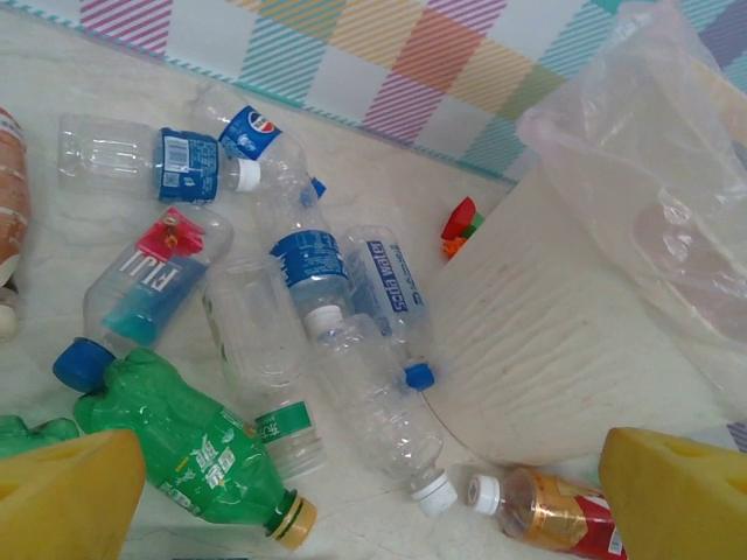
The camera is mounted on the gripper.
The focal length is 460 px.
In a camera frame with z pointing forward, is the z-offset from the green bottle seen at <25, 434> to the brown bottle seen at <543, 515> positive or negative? Positive
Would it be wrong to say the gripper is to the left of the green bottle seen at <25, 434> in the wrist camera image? Yes
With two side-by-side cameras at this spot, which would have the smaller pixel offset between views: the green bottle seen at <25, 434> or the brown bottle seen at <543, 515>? The brown bottle
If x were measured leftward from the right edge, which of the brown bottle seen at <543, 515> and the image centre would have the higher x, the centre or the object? The centre
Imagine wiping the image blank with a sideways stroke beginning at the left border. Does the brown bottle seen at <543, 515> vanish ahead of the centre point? No
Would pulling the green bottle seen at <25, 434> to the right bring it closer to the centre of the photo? Yes
